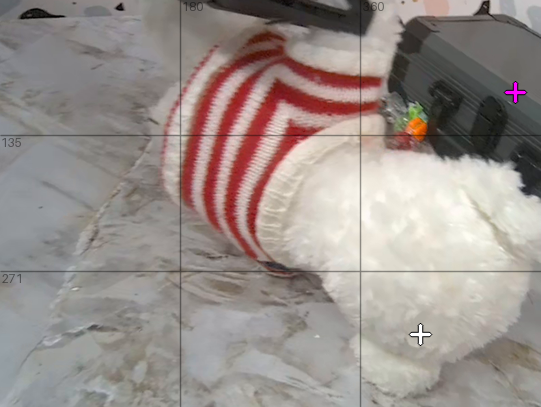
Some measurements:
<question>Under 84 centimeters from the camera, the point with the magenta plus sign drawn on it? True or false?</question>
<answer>true</answer>
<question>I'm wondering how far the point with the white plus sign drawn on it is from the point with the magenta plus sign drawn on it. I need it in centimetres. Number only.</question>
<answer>27.3</answer>
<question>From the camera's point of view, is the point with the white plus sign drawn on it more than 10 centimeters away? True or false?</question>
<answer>true</answer>
